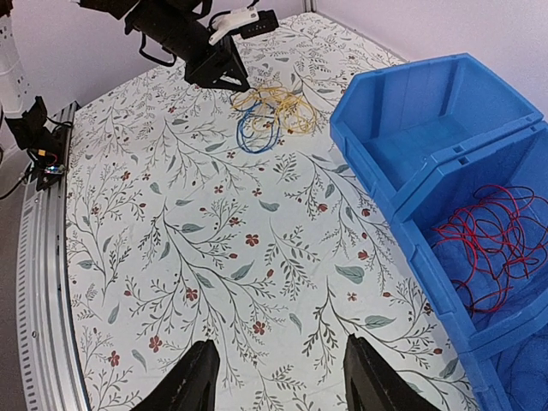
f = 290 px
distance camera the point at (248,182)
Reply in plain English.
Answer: The point at (248,182) lies at roughly 39.1 cm from the camera.
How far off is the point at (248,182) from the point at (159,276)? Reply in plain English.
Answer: In the real scene, the point at (159,276) and the point at (248,182) are separated by 16.8 cm, point to point.
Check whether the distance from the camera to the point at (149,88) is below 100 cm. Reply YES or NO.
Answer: YES
